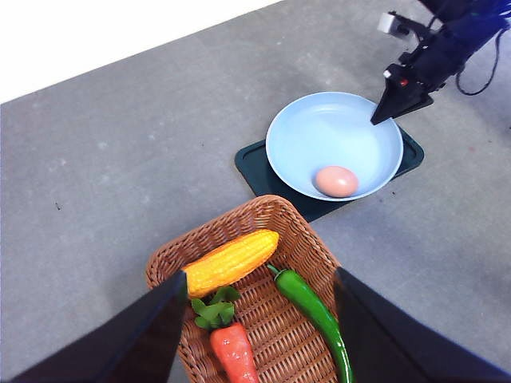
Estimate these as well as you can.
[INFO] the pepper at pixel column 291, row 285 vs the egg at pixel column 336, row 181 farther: The egg
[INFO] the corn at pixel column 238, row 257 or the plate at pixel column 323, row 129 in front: The corn
